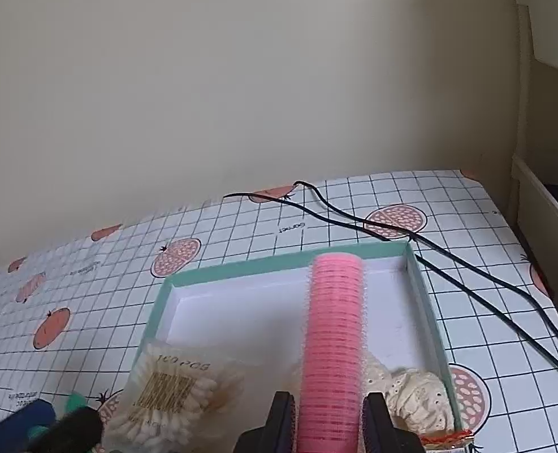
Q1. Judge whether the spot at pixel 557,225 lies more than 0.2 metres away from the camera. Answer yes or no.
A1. yes

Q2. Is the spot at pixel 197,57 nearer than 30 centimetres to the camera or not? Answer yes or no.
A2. no

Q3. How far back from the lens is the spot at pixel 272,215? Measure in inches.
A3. Approximately 16.9 inches.

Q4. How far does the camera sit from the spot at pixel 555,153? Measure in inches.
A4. The depth is 15.6 inches.

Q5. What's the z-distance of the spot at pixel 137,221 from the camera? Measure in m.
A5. 0.530 metres from the camera.

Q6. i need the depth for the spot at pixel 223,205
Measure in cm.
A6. Looks like 48.6 centimetres.

